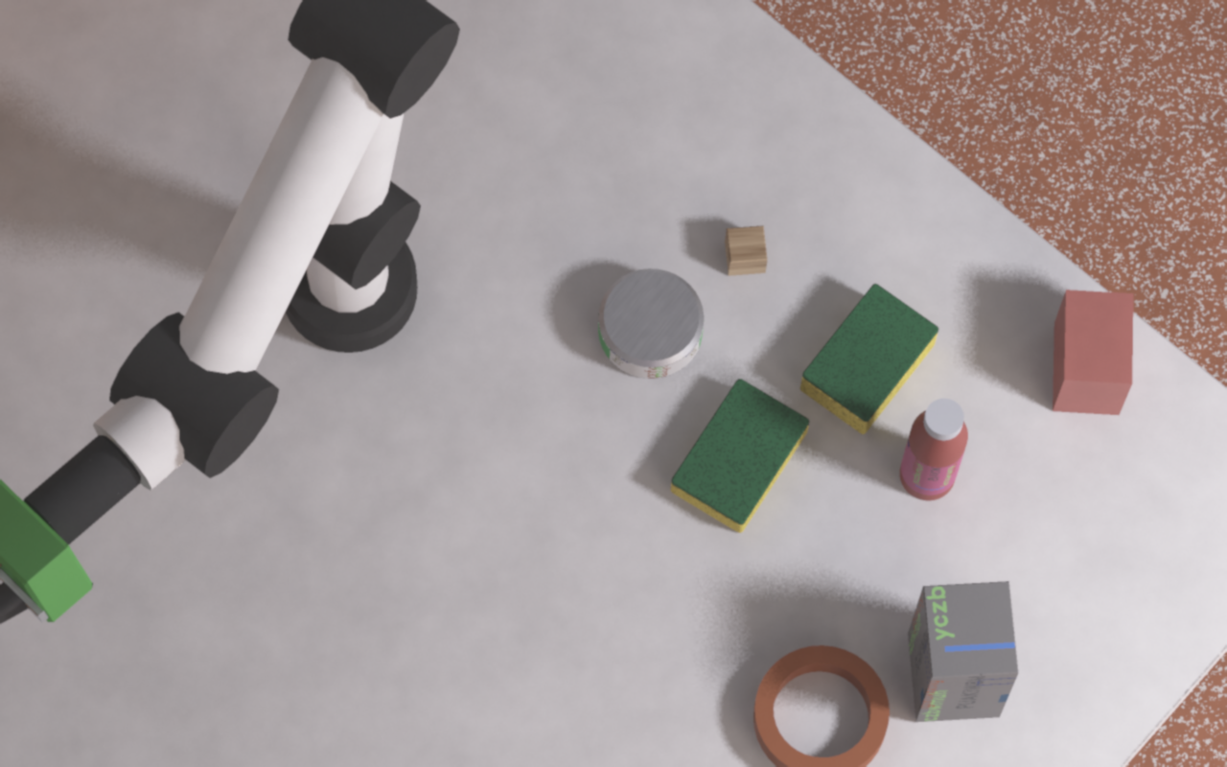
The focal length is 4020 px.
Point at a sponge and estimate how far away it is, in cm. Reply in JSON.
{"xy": [868, 359], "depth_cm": 322.4}
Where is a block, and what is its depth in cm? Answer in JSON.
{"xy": [746, 250], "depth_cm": 326.0}
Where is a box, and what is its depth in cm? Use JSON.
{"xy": [962, 651], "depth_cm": 304.6}
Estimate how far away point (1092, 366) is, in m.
3.185
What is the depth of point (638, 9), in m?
3.365
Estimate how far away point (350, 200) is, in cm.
304.0
